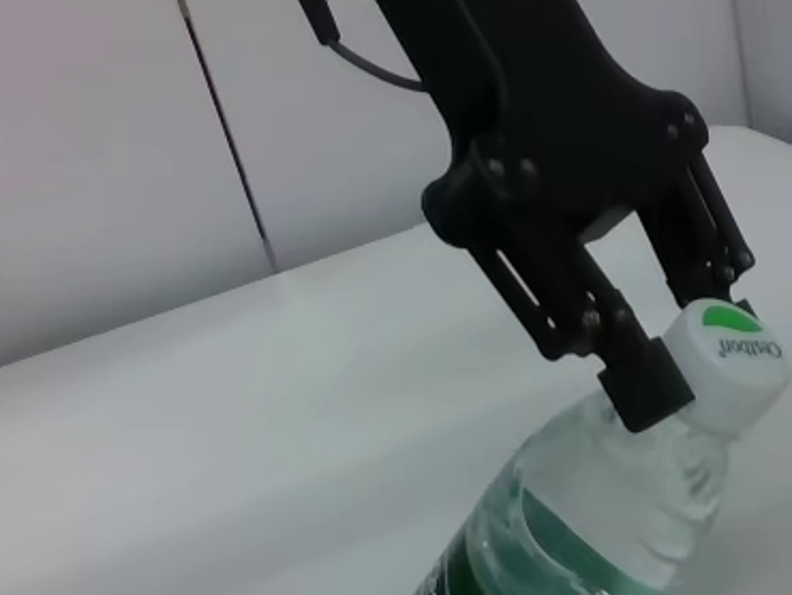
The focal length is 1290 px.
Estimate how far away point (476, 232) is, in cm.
35.2
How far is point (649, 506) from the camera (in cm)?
35.8
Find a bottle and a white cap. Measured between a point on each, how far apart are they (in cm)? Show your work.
Bottle: pixel (570, 551), depth ≈ 36.1 cm
White cap: pixel (733, 362), depth ≈ 35.0 cm
Gap in the image plane ≈ 6.8 cm
Depth gap = 36.1 − 35.0 = 1.1 cm
Distance = √(gap in the image plane² + depth gap²) = √(6.8² + 1.1²) = 6.9 cm
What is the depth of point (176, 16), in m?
0.80
